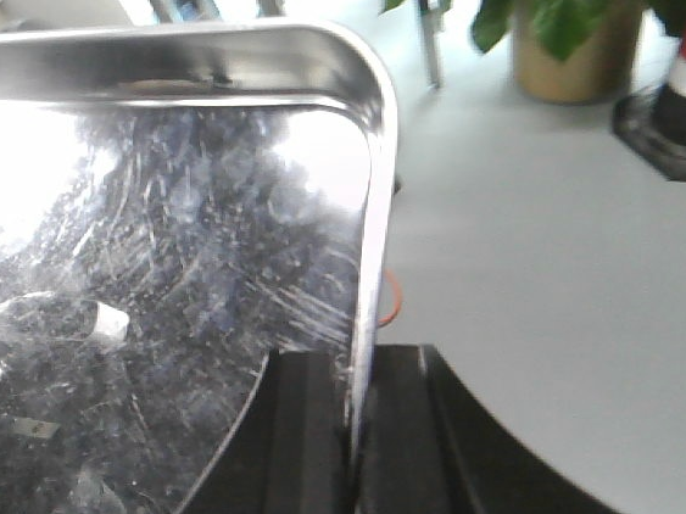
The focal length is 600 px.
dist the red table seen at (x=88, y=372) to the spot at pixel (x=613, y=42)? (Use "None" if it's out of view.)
None
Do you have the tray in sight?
yep
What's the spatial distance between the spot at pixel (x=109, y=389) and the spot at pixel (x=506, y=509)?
17 cm
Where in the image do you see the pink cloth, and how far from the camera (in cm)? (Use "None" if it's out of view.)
None
